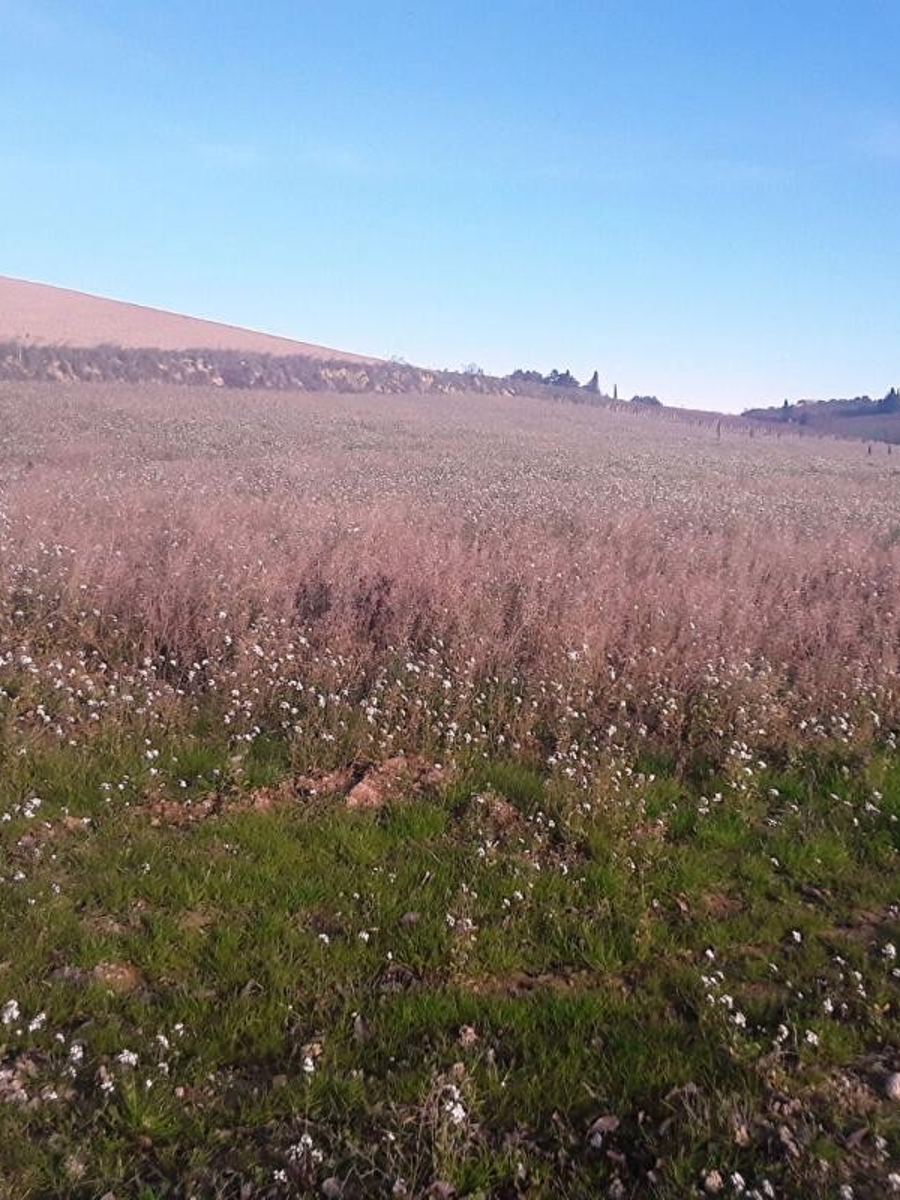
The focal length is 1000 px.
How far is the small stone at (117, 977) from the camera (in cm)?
409.8
